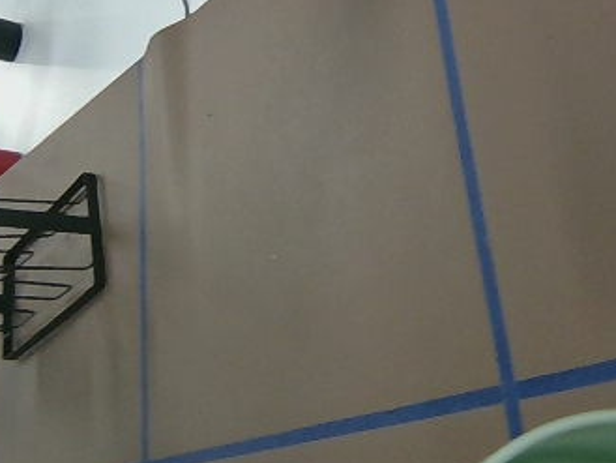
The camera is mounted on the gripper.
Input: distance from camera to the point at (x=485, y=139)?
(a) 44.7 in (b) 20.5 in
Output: b
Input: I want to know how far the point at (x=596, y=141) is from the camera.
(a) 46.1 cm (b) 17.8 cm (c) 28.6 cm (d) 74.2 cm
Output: a
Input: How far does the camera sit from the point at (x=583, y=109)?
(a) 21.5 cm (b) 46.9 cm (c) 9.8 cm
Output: b
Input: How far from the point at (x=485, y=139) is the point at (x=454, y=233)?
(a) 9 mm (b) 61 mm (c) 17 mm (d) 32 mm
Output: b
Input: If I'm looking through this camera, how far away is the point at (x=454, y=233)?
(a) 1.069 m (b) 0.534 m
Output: b
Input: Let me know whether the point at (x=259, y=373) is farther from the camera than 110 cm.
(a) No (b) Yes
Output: a
